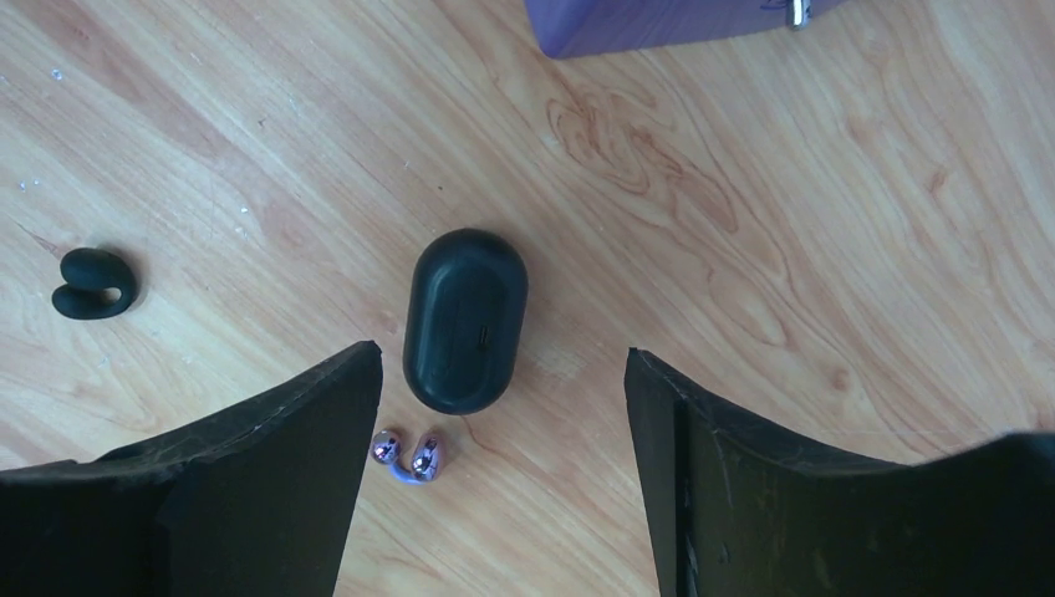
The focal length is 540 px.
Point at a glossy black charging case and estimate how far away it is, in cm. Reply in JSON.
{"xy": [470, 274], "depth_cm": 17.4}
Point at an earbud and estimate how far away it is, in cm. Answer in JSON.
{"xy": [386, 448], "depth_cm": 20.4}
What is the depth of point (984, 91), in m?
0.189
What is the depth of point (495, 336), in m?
0.181
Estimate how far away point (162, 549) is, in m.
0.060
